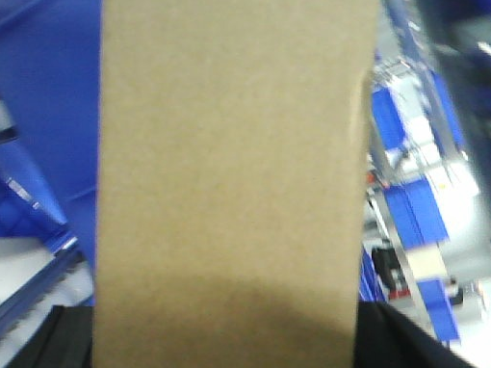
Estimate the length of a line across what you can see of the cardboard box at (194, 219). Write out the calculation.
Physical span ≈ 4.8 cm
Edge pixels: (99, 217), (361, 225)
Span in the image = sqrt((361 - 99)^2 + (225 - 217)^2) = 262 px
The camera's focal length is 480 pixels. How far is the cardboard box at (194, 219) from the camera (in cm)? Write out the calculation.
Distance = focal length * physical span / span in the image = 480 * 4.8 / 262 = 8.8 cm
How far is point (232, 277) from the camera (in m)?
0.088
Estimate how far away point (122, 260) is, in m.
0.089
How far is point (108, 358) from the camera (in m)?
0.088
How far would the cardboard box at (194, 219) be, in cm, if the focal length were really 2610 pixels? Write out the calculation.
Distance = focal length * physical span / span in the image = 2610 * 4.8 / 262 = 47.8 cm
